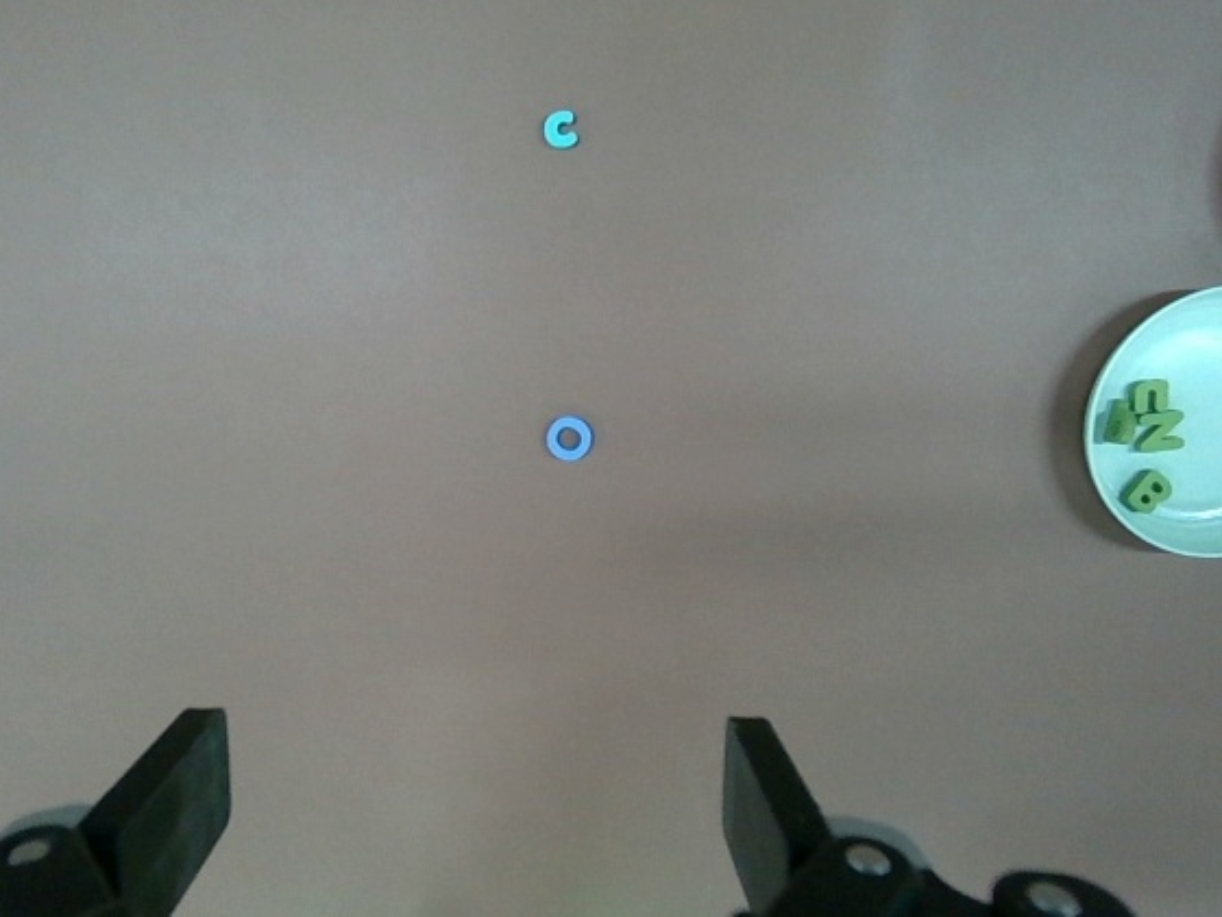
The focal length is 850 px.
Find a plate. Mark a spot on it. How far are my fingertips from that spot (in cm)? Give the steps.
Where the fingertips would meet: at (478, 757), depth ~ 16.4 cm
Plate: at (1157, 473), depth ~ 61.5 cm
Ahead = object depth - fingertip depth = 61.5 - 16.4 = 45.1 cm
Right of the fingertips ~ 47.1 cm
Down from the fingertips ~ -3.6 cm
Straight-line distance = sqrt(ahead**2 + right**2 + down**2) = sqrt(45.1**2 + 47.1**2 + (-3.6)**2) = 65.3 cm
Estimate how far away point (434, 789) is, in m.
0.68
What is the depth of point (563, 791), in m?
0.68
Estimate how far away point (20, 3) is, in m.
0.59
